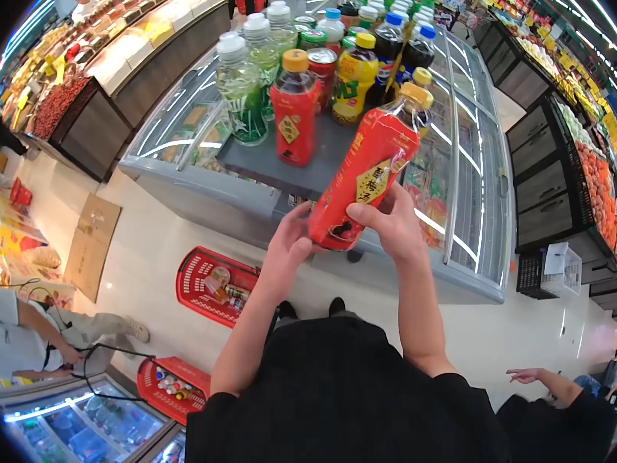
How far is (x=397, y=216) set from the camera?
0.26m

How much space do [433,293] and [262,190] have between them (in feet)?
1.78

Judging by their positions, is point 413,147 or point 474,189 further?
point 474,189

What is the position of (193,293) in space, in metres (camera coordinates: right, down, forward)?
(-0.645, 0.342, 1.181)

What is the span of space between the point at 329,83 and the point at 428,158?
137.2cm

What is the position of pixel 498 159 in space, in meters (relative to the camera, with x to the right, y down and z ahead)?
(1.000, -0.389, 0.912)

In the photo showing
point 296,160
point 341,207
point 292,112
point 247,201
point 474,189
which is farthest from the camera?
point 474,189

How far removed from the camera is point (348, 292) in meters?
1.40

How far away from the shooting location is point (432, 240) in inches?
45.91

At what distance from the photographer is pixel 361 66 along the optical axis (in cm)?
30.3

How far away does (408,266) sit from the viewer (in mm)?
292

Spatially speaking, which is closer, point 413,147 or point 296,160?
point 413,147

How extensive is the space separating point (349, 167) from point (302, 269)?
121.4cm

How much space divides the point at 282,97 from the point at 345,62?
0.14 meters

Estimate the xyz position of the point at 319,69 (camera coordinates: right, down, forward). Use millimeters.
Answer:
(17, -282, 343)

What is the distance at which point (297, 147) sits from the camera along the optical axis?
1.197 ft

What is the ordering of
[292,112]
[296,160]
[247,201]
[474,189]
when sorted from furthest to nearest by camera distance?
[474,189], [247,201], [296,160], [292,112]

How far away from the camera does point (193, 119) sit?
1.00 meters

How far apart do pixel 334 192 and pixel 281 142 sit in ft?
0.56

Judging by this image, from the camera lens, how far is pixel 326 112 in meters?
0.45

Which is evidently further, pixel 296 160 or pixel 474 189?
pixel 474 189

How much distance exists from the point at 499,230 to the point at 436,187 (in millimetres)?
665

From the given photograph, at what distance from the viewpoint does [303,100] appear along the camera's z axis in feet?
0.89
